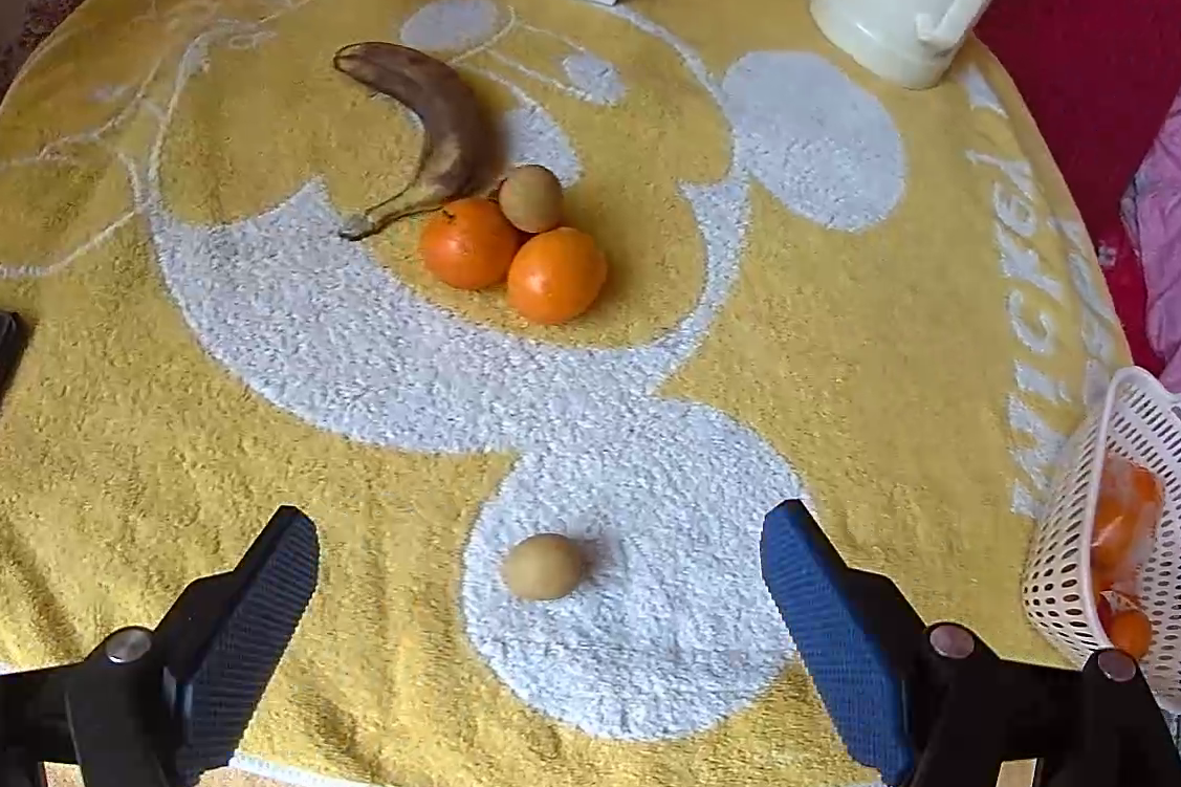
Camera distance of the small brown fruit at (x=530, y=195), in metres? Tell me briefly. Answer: The distance between the lens and the small brown fruit at (x=530, y=195) is 0.263 m.
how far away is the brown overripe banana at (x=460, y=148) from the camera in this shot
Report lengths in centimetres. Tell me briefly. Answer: The estimated depth of the brown overripe banana at (x=460, y=148) from the camera is 29.8 cm.
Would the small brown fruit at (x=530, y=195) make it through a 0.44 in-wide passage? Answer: Nope.
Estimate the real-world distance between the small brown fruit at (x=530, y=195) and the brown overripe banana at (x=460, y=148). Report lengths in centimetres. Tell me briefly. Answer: Straight-line distance, the small brown fruit at (x=530, y=195) to the brown overripe banana at (x=460, y=148): 5.9 cm.
